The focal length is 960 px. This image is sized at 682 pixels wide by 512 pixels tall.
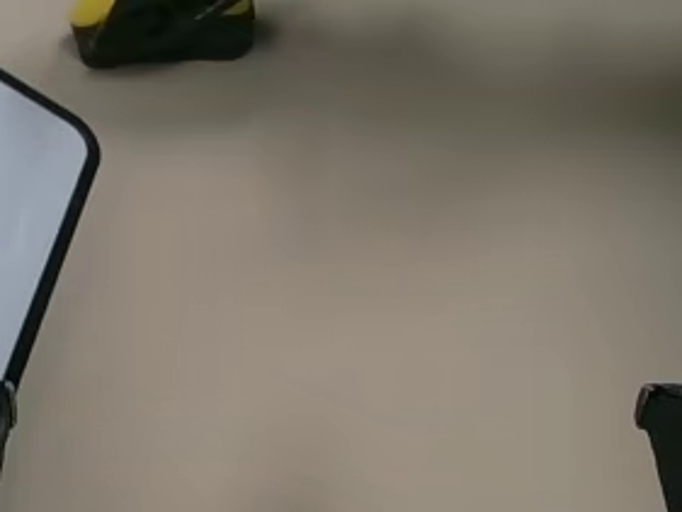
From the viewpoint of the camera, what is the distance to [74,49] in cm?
34.8

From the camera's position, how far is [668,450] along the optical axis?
0.333 feet

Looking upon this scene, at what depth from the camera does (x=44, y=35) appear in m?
0.353

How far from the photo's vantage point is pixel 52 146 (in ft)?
0.861

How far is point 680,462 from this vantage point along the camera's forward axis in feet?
0.323

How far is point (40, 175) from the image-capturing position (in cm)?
25.5
